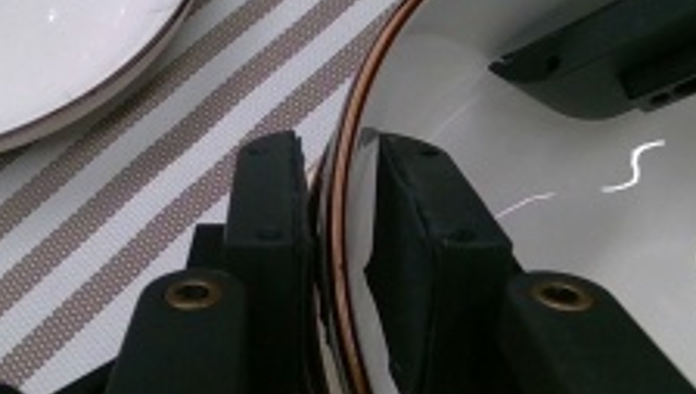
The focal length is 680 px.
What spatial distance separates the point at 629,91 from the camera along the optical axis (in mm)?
103

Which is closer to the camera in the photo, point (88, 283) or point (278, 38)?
point (88, 283)

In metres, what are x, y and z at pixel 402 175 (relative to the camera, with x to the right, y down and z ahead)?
(0.007, -0.003, 0.086)

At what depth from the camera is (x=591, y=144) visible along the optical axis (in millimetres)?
160

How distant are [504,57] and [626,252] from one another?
0.072 m

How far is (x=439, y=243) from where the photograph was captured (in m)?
0.071

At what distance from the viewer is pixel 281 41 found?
25.4 cm

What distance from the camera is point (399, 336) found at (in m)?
0.083

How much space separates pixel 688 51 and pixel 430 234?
0.051 meters

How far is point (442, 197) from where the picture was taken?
0.266 ft

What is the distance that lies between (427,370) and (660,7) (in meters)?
0.057

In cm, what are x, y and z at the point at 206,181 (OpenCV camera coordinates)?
(-4.8, -0.5, 22.6)

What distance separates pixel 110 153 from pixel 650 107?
18.0 cm

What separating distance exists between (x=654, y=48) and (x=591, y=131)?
62mm

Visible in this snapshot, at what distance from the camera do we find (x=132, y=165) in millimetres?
229

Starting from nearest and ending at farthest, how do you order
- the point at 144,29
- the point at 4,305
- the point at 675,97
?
the point at 675,97, the point at 4,305, the point at 144,29

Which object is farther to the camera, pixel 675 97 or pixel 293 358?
pixel 675 97

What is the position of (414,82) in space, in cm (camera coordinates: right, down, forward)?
(1.0, -1.8, 10.7)

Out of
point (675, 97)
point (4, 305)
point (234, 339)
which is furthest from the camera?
point (4, 305)

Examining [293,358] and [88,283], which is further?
[88,283]

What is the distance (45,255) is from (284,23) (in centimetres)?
12.3

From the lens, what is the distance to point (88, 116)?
23.9cm

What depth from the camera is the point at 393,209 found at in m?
0.086
